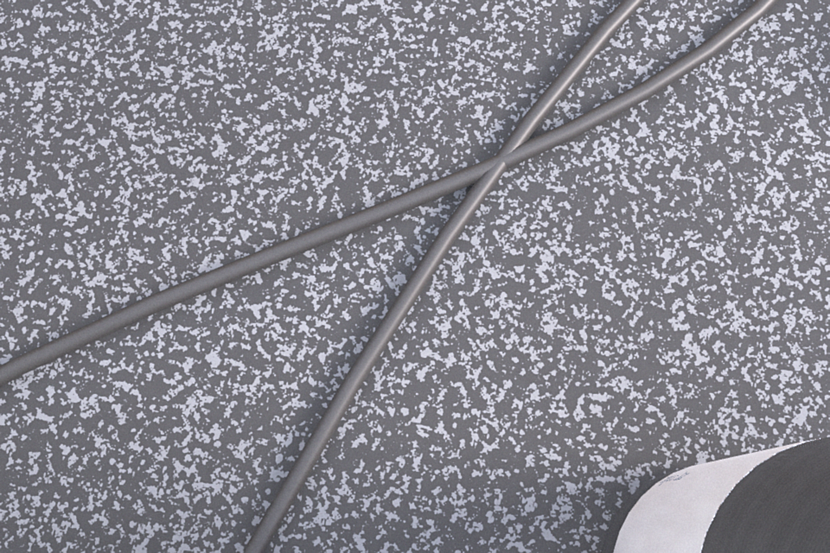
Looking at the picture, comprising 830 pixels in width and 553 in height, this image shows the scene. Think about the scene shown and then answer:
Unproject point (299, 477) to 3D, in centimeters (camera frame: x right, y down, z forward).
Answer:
(-2.7, 4.6, 22.3)

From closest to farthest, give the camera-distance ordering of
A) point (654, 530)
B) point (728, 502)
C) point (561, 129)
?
point (728, 502) < point (654, 530) < point (561, 129)

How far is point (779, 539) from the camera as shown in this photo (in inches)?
5.00

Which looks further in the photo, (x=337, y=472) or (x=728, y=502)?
(x=337, y=472)

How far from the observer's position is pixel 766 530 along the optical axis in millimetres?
130

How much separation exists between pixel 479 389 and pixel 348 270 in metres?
0.043

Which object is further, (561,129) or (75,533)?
(561,129)

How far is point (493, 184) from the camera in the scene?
0.241m

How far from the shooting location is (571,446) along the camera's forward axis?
0.229 metres

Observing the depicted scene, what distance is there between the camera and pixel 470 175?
0.241 meters

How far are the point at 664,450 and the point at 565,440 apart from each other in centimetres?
2.3

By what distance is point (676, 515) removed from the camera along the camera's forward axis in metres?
0.170

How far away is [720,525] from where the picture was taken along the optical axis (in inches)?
5.60

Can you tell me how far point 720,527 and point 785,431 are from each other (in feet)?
0.320

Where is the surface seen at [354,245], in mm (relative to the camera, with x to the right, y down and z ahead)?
(-15, -8, 241)

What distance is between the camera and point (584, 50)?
249mm

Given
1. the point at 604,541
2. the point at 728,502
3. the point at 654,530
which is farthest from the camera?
the point at 604,541

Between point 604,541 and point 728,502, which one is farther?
point 604,541

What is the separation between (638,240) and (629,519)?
7.1cm

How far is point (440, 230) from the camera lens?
0.239m

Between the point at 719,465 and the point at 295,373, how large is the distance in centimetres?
10.2

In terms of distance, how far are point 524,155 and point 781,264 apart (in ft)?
0.226

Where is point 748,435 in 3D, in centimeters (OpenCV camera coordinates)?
(7.9, 3.8, 22.9)
